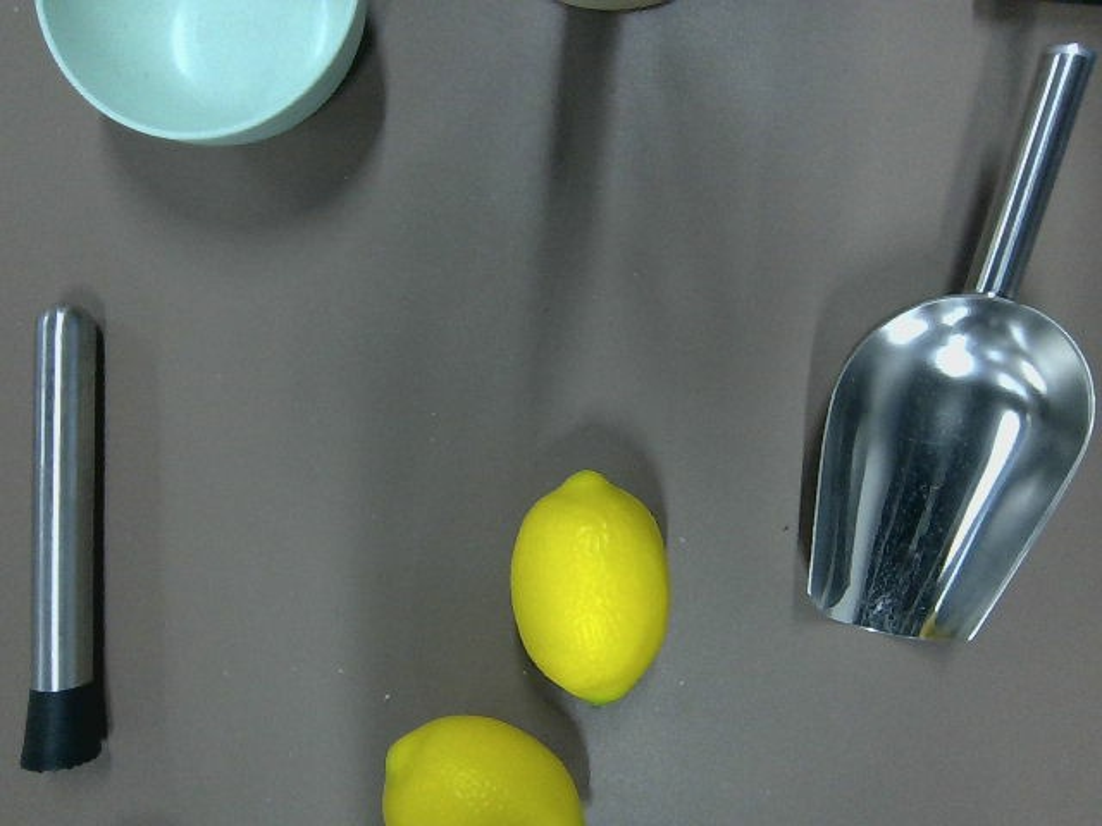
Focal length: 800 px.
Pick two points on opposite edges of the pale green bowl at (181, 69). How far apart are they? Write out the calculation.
Real span ≈ 11.0 cm
Edge pixels: (64, 72), (345, 72)
Apparent span = 345 − 64 = 281 px
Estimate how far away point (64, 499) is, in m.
0.358
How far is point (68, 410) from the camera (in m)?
0.359
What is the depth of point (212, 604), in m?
0.373
